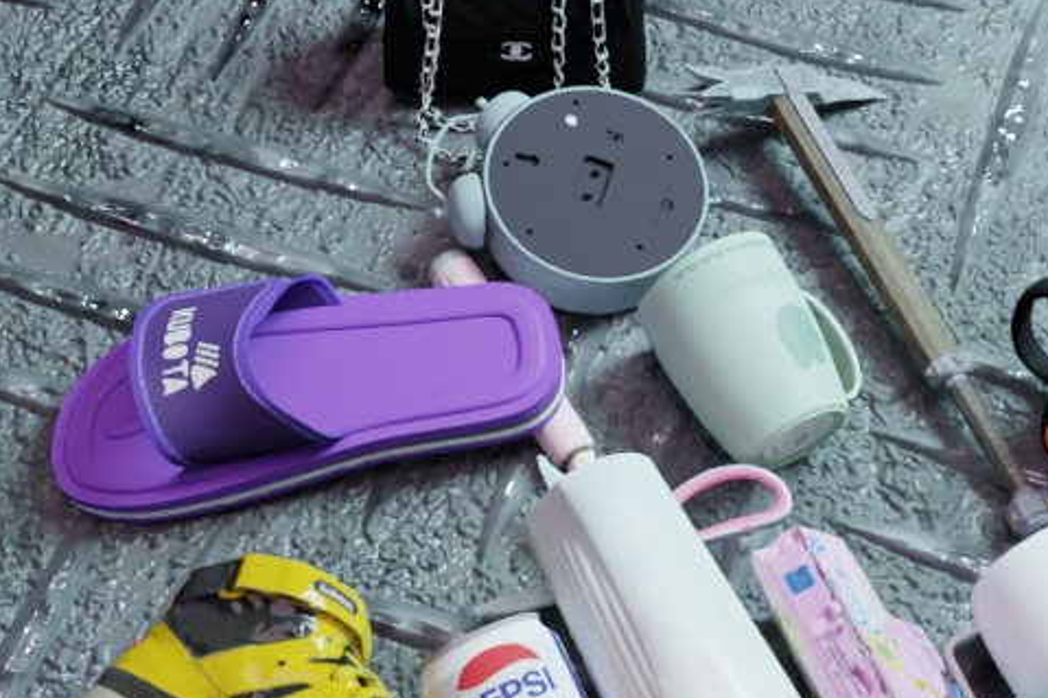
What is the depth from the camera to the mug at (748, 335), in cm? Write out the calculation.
Opposite edges: (676, 261), (826, 438)
Real span across the line of sight ≈ 12.2 cm
Span in pixels = √((826 − 676)² + (438 − 261)²) = 232 px
Focal length ≈ 2010 px
Distance from the camera = focal length × real span / span in pixels = 2010 × 12.2 / 232 = 105.7 cm
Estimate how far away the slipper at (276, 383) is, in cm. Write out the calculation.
Opposite edges: (49, 445), (557, 322)
Real span across the line of sight ≈ 26.4 cm
Span in pixels = √((557 − 49)² + (445 − 322)²) = 523 px
Distance from the camera = focal length × real span / span in pixels = 2010 × 26.4 / 523 = 101.5 cm
